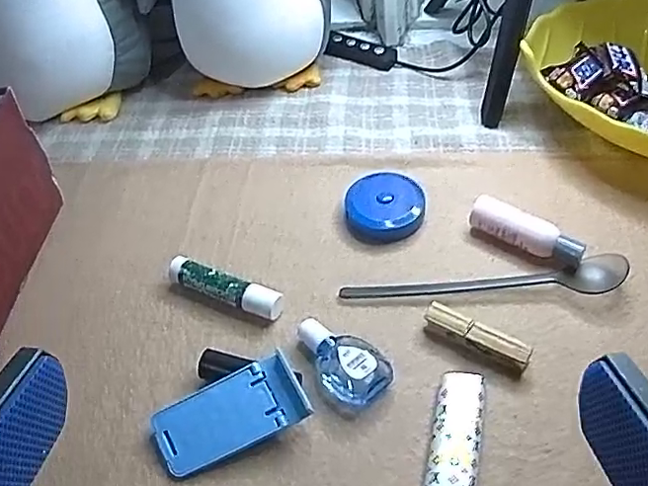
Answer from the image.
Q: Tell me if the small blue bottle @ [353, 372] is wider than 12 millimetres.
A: Yes.
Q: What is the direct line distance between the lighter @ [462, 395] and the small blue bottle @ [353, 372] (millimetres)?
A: About 54 millimetres.
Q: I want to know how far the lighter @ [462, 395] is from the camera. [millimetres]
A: About 272 millimetres.
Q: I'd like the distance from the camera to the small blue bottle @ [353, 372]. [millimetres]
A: About 281 millimetres.
